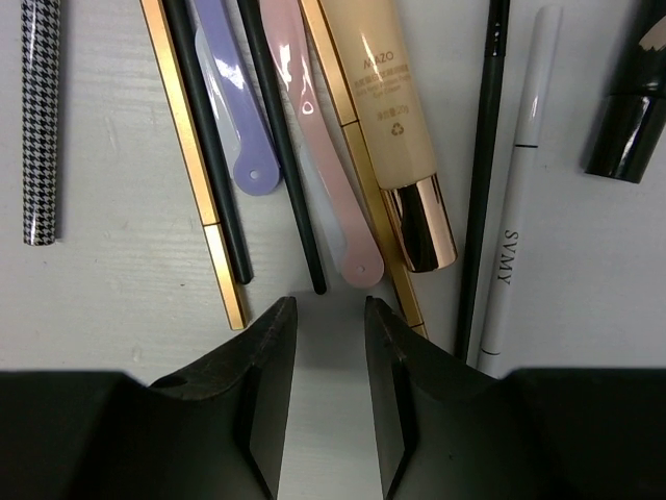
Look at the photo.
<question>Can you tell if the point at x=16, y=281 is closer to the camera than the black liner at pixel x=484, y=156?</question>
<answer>no</answer>
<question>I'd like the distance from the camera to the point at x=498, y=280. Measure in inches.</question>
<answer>5.6 in</answer>
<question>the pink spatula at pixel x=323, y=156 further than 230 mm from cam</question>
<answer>no</answer>
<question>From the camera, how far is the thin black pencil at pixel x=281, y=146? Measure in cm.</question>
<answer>13.1 cm</answer>
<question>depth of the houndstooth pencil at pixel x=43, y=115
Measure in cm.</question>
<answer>12.9 cm</answer>
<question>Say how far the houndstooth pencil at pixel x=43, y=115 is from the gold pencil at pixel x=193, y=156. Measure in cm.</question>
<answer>4.9 cm</answer>
